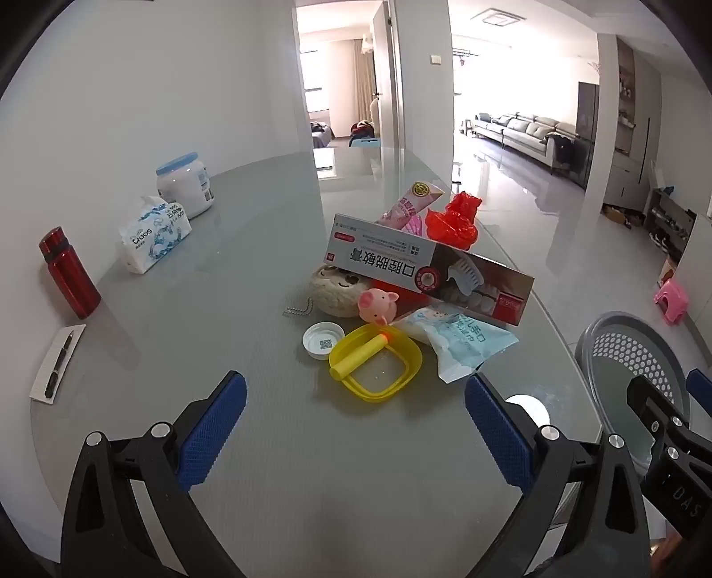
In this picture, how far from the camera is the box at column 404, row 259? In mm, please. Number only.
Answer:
259
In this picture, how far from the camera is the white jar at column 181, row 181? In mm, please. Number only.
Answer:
522
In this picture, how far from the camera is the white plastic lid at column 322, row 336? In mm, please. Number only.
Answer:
273
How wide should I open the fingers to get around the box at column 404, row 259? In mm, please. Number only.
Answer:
51
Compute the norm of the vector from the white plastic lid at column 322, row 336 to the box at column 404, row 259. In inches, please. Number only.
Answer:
4
